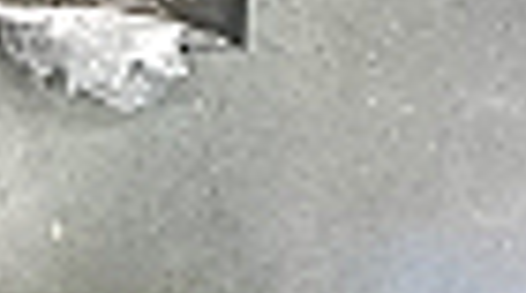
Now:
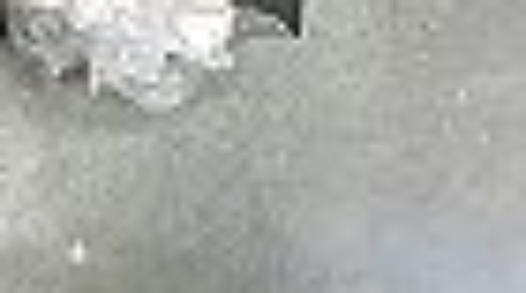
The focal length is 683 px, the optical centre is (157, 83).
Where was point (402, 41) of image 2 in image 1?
[355, 57]
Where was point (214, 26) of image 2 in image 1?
[163, 42]
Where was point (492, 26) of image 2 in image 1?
[443, 45]
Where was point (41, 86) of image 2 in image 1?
[30, 87]
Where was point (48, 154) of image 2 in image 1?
[33, 144]
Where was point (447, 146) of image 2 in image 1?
[396, 152]
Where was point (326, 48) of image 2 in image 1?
[282, 62]
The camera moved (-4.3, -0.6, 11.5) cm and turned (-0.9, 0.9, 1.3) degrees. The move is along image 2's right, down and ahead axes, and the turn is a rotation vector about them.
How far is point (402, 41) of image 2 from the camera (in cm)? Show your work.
Same point in image 1: (355, 57)
Lens distortion: small
Without the rotation = (355, 57) rotated by (0.9, -0.9, -1.3) degrees = (343, 42)
Disparity in x = 343 − 402 = -59 px
Pixels from centre = 343 − 157 = 186 px
Depth = (focal length × move right − pixels from centre × move ahead) / disparity = (683 × (-4.3) − 186 × 11.5) / (-59) = (-2936.9 − 2139) / (-59) = -5075.9 / (-59) = 86.0 cm
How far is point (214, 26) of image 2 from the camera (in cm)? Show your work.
Same point in image 1: (163, 42)
Lens distortion: small
Without the rotation = (163, 42) rotated by (0.9, -0.9, -1.3) degrees = (151, 31)
Disparity in x = 151 − 214 = -63 px
Pixels from centre = 151 − 157 = -6 px
Depth = (focal length × move right − pixels from centre × move ahead) / disparity = (683 × (-4.3) − (-6) × 11.5) / (-63) = (-2936.9 − (-69)) / (-63) = -2867.9 / (-63) = 45.5 cm
